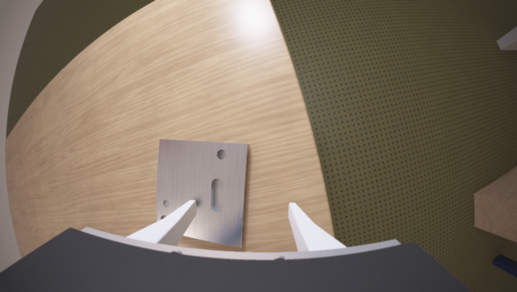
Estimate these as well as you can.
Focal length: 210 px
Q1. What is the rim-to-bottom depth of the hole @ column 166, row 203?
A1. around 3 mm

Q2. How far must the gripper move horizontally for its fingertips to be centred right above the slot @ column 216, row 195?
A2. around 62 mm

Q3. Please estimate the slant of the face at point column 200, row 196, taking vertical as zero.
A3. around 90°

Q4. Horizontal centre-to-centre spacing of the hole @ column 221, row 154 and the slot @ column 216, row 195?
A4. around 50 mm

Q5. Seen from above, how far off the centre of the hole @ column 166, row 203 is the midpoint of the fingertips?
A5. around 138 mm

